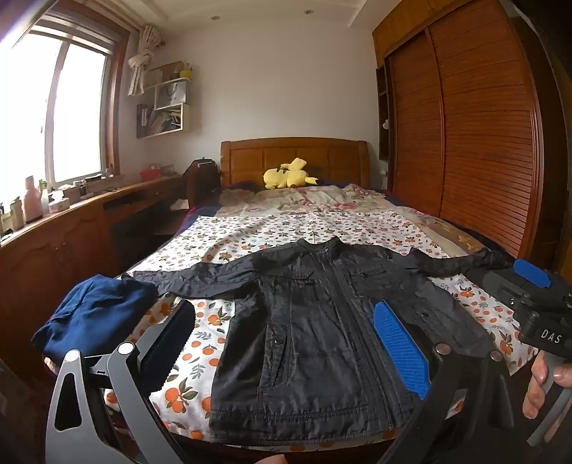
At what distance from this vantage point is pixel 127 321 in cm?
36.6

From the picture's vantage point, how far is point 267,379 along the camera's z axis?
0.29m

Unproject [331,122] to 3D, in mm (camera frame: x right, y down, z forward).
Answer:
(480, -1204, 2001)

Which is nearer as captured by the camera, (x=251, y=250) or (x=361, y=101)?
(x=251, y=250)

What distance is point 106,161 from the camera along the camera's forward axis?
4.603 feet

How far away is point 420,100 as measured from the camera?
3.647 ft

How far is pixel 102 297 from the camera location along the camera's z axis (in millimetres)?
376

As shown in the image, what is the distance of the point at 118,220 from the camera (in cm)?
112.2

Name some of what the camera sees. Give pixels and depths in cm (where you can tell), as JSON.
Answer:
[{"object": "blue garment", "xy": [97, 318]}, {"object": "headboard", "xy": [291, 155], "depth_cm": 202.2}, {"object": "bed", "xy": [250, 228], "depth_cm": 103.5}, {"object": "black jacket", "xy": [315, 321], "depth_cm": 43.4}, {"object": "flowered sheet", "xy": [200, 357], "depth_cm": 33.9}, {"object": "yellow plush toy", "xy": [288, 175], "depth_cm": 189.4}]

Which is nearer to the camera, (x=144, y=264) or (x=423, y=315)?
(x=423, y=315)

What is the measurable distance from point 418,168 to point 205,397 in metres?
1.73

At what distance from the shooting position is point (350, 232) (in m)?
1.00

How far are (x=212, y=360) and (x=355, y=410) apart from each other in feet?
0.83

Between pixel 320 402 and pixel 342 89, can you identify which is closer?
pixel 320 402

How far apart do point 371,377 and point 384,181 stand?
87.02 inches

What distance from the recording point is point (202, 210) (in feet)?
4.55

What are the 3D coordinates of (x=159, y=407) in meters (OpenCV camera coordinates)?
(-0.194, 0.258, 0.221)

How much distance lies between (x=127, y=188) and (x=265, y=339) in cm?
151.9
